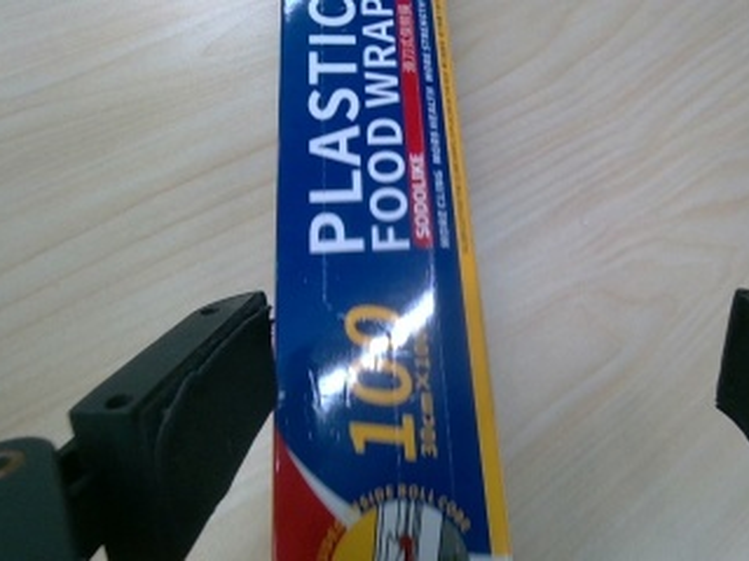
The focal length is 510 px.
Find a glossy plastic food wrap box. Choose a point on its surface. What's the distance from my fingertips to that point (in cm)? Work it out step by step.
Where the fingertips would meet: at (490, 314), depth ≈ 11.4 cm
Glossy plastic food wrap box: at (378, 269), depth ≈ 12.6 cm
Forward = object depth - fingertip depth = 12.6 - 11.4 = 1.2 cm
Right of the fingertips ≈ -2.7 cm
Down from the fingertips ≈ -1.0 cm
Straight-line distance = √(forward² + right² + down²) = √(1.2² + (-2.7)² + (-1.0)²) = 3.1 cm
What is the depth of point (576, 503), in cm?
17.0
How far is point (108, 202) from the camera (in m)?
0.176
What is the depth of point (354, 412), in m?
0.113
